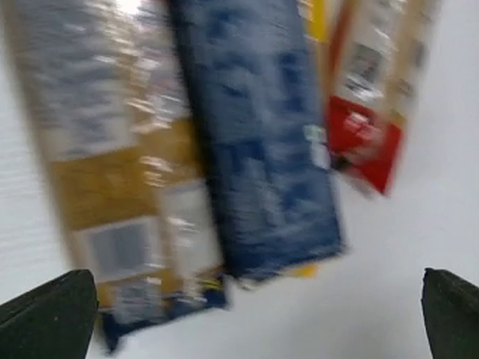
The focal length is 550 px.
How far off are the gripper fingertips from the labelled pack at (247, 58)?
It measures 163 mm.
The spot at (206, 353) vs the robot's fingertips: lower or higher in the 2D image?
In the 2D image, the spot at (206, 353) appears lower than the robot's fingertips.
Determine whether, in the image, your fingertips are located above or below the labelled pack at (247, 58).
In the image, the fingertips are below the labelled pack at (247, 58).
